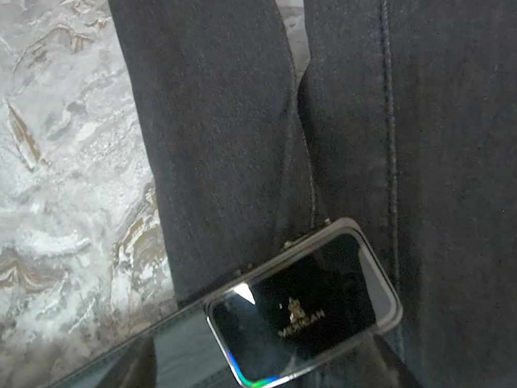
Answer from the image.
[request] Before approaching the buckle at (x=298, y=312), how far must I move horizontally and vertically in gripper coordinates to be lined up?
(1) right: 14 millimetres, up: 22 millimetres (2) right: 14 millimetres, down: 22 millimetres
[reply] (2) right: 14 millimetres, down: 22 millimetres
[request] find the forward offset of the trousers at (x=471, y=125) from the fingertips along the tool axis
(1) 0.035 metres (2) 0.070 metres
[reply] (2) 0.070 metres
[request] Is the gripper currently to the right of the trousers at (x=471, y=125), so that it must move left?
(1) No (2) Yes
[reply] (1) No
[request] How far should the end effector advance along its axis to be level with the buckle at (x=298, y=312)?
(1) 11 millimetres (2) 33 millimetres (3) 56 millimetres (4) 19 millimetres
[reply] (2) 33 millimetres
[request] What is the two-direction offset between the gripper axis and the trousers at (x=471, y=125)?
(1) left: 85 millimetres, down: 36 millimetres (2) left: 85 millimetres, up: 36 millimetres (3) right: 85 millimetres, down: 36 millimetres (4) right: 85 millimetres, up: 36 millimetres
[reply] (4) right: 85 millimetres, up: 36 millimetres
